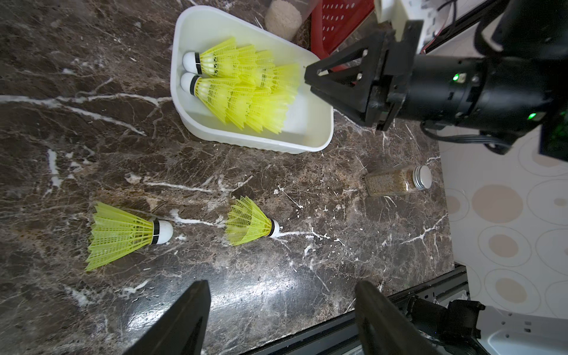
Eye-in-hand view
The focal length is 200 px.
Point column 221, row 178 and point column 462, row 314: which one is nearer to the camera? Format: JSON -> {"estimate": "point column 221, row 178"}
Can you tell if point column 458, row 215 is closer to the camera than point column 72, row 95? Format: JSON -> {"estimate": false}
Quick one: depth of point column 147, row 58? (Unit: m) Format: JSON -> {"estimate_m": 0.276}
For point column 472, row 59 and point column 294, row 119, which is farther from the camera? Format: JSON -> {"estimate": "point column 294, row 119"}
